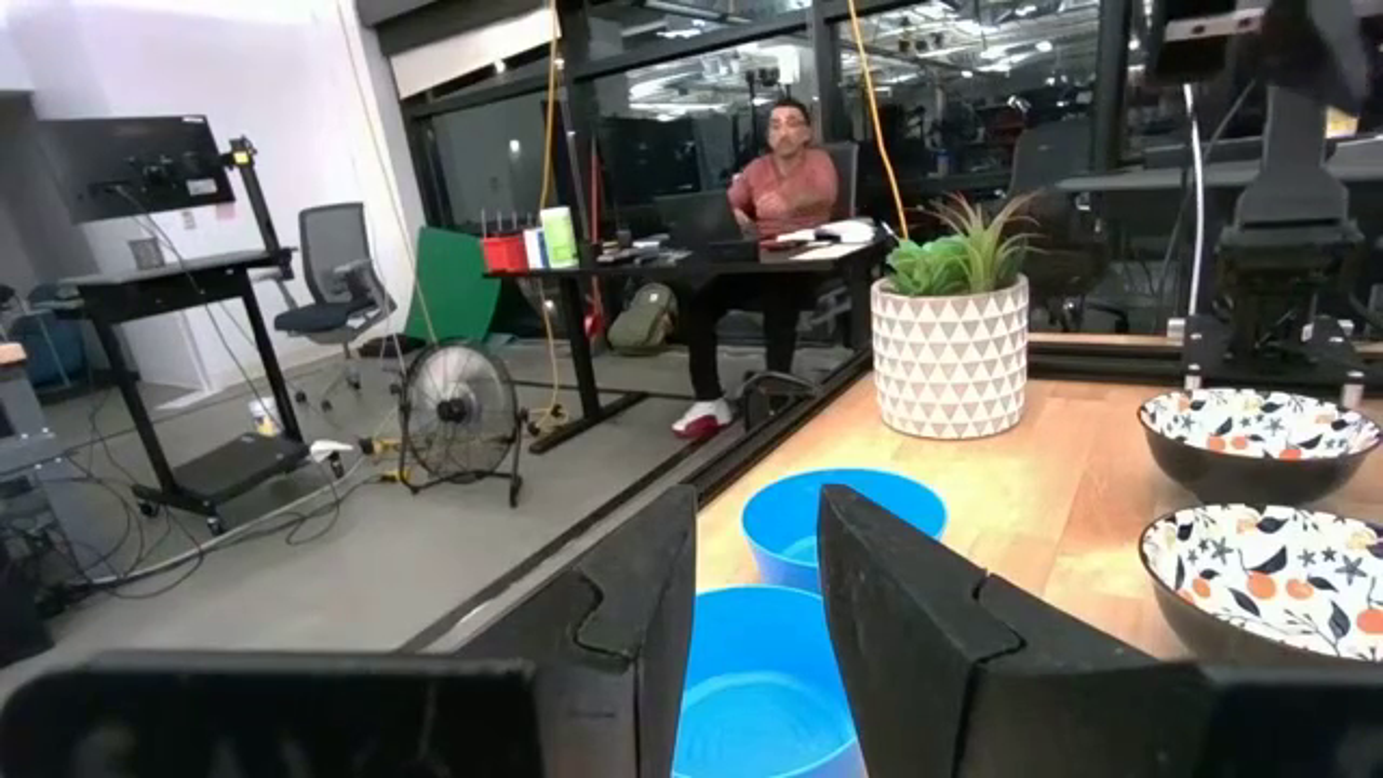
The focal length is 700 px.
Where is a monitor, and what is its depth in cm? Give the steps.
Pixel: (130, 161)
Opposite edges: (133, 116), (144, 215)
Apparent size = sqrt((144 - 133)^2 + (215 - 116)^2) = 100 px
Real size ≈ 36.4 cm
Depth = focal length * real size / apparent size = 700 * 36.4 / 100 = 254.8 cm
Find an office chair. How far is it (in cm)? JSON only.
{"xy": [336, 273], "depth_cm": 346.7}
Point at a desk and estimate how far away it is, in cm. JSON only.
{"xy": [735, 266], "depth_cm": 202.9}
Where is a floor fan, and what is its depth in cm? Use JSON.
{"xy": [450, 400], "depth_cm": 256.9}
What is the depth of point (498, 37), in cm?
402.1
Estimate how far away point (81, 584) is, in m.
2.253
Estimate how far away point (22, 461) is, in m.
1.941
